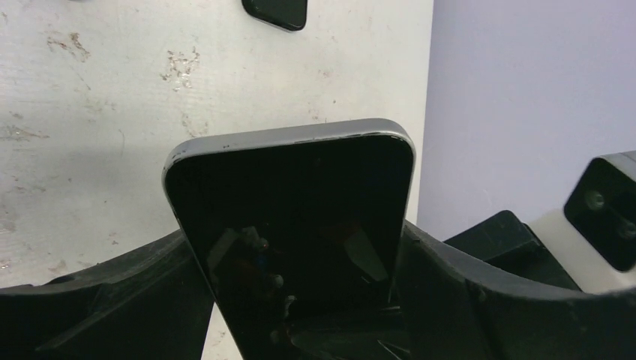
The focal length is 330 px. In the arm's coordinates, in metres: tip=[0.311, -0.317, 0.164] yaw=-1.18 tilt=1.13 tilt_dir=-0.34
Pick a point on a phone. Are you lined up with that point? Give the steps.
Phone: pixel (288, 196)
Going straight down, the gripper lands at: (145, 188)
Offset right in the image ≈ -0.045 m, after correcting for the viewing angle (in raw pixels, the point is right of the landing spot)
Offset up in the image ≈ 0.021 m, after correcting for the viewing angle (in raw pixels, the point is below the landing spot)
Image right, in the arm's axes = (cos(yaw), sin(yaw)) = (cos(-1.18), sin(-1.18)) = (0.381, -0.925)
Image up, in the arm's axes = (-sin(yaw), cos(yaw)) = (0.925, 0.381)
Move = offset right × image right + offset up × image up = -0.045 × (0.381, -0.925) + 0.021 × (0.925, 0.381) = (0.002, 0.050) m
Goal = tip + move = (0.311, -0.317) + (0.002, 0.050) = (0.313, -0.267) m
Distance to move = √(0.002² + 0.050²) = 0.050 m
Lined up (within 0.02 m)? 0.050 ≥ 0.02, so no
